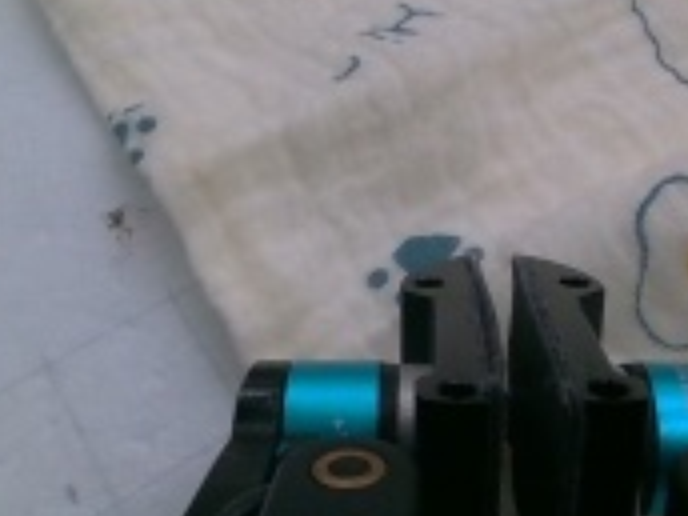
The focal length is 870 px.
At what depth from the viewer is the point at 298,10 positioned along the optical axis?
0.167 metres

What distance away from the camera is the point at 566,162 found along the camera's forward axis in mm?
132

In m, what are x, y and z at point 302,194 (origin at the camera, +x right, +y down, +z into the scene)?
(-0.006, -0.010, 0.141)

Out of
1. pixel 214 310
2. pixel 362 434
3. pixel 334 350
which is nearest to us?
pixel 362 434

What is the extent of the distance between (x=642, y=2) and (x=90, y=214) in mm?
106

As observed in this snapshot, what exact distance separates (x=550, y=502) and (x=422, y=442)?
0.013 metres

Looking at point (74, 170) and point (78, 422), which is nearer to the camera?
point (78, 422)

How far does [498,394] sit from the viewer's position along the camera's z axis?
0.078 m

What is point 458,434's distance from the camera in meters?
0.075

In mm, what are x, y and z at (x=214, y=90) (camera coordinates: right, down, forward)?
(-22, -29, 156)

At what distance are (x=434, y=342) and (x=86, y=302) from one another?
0.065 metres

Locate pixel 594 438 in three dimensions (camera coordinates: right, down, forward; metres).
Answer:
(0.022, 0.016, 0.073)

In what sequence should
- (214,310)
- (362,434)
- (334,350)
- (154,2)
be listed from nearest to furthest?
(362,434) → (334,350) → (214,310) → (154,2)

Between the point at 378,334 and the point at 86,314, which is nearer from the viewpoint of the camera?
the point at 378,334

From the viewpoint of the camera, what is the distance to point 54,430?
120mm

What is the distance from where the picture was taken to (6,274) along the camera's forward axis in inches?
5.35

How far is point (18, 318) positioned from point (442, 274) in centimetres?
6.7

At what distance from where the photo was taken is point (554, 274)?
96mm

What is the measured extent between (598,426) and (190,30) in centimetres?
12.0

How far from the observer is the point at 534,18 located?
6.28 inches

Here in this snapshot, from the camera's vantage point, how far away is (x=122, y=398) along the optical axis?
0.122m

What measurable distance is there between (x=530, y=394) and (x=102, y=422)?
2.48 inches
